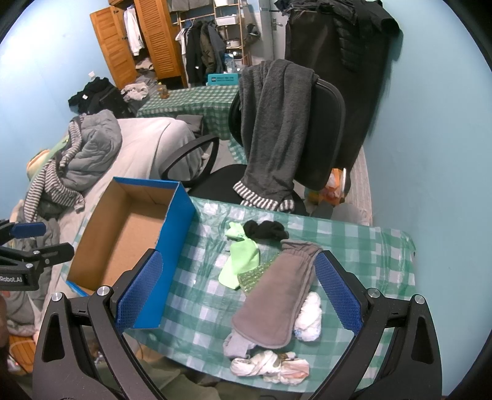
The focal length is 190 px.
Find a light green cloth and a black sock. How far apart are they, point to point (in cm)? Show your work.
Light green cloth: at (241, 260), depth ≈ 37.0 cm
Black sock: at (265, 231), depth ≈ 37.8 cm
Difference across the image ≈ 7.6 cm
Depth difference = 37.8 - 37.0 = 0.8 cm
Distance = √(difference across the image² + depth difference²) = √(7.6² + 0.8²) = 7.6 cm
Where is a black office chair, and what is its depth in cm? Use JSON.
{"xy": [325, 132], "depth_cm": 47.9}
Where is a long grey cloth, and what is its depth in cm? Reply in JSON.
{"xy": [276, 289], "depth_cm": 28.7}
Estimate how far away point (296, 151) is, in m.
0.586
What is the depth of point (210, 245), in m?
0.411
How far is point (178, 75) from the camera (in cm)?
192.9
